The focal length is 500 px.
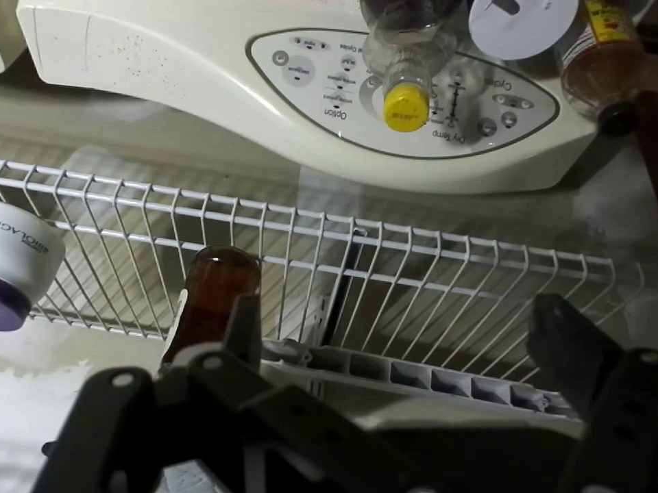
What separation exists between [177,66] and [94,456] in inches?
21.88

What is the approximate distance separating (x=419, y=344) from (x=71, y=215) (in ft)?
1.300

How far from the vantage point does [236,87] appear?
1.825ft

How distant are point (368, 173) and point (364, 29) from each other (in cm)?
16.4

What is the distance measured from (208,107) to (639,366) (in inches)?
21.95

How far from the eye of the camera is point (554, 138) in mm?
585

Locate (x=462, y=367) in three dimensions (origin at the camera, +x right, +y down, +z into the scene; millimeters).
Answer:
(166, 152, 638)

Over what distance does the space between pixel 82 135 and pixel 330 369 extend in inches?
23.98

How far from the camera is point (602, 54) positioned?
1.558 ft

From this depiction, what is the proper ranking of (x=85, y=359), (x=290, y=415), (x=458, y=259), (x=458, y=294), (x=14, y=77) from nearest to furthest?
(x=290, y=415) → (x=458, y=259) → (x=458, y=294) → (x=85, y=359) → (x=14, y=77)

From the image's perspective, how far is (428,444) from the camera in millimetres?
92

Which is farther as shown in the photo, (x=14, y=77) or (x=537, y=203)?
(x=14, y=77)

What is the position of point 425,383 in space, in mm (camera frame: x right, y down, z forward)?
(114, 164, 606)

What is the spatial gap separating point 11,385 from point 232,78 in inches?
19.01

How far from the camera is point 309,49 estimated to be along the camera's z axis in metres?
0.565

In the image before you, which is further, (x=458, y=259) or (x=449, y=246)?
(x=449, y=246)

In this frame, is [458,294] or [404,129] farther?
[458,294]

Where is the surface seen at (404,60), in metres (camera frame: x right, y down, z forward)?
(0.065, -0.163, 0.446)

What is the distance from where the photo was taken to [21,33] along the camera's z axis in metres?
0.598

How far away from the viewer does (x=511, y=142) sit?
0.581 m

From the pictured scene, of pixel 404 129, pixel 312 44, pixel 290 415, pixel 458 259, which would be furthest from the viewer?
pixel 312 44

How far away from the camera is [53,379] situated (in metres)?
0.640

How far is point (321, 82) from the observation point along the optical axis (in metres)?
0.562
